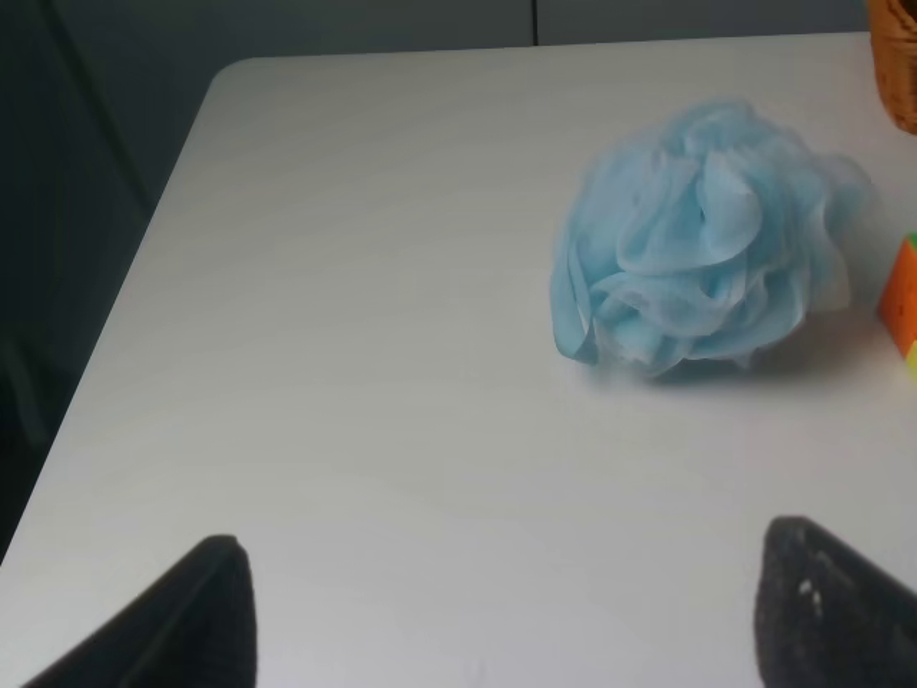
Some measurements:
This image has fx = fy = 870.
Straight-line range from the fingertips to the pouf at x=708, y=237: 296 millimetres.
